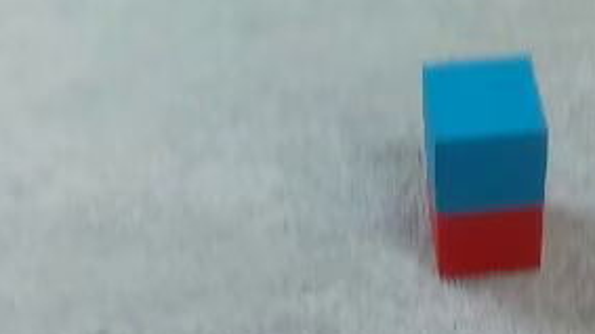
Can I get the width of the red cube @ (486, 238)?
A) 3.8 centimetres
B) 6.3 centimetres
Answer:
A)
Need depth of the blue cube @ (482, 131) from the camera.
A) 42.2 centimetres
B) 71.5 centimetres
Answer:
A)
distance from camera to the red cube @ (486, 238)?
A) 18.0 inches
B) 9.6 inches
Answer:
A)
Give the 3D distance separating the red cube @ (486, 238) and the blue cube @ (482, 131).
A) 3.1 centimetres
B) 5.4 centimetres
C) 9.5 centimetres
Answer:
B)
